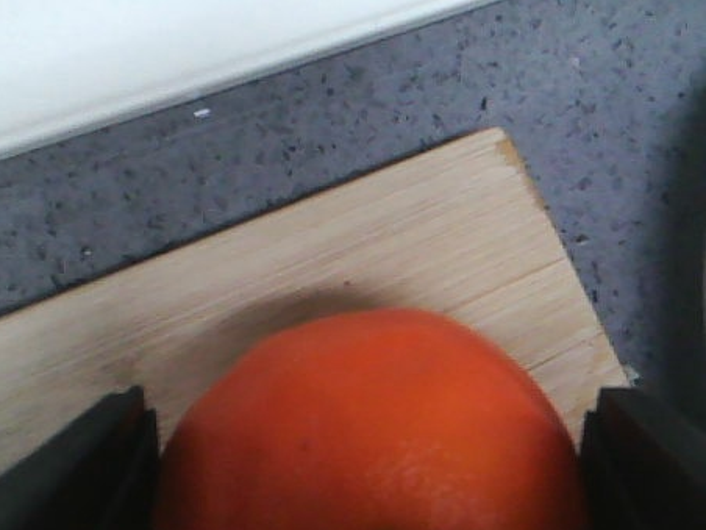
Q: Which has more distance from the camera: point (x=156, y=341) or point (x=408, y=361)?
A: point (x=156, y=341)
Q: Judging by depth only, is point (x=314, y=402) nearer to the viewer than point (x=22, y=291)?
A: yes
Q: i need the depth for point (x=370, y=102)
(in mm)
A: 188 mm
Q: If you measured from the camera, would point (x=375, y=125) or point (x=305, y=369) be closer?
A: point (x=305, y=369)
